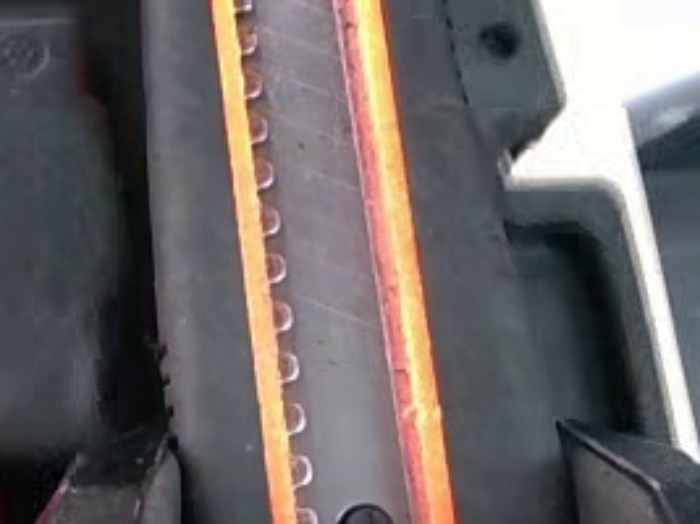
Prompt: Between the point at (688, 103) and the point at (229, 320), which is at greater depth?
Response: the point at (688, 103)

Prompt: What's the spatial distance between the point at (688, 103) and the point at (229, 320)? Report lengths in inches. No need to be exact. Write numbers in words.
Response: twelve inches

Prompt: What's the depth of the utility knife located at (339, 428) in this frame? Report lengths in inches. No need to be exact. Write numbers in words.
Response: four inches

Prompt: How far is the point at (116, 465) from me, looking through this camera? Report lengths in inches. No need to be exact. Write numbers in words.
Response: four inches

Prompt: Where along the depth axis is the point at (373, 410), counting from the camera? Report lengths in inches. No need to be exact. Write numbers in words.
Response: four inches

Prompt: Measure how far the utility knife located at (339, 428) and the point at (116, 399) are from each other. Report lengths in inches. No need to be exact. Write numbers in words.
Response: one inch

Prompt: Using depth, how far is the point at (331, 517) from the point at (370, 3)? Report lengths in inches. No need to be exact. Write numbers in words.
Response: two inches

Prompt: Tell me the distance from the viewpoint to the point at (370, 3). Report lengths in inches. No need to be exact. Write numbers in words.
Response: four inches

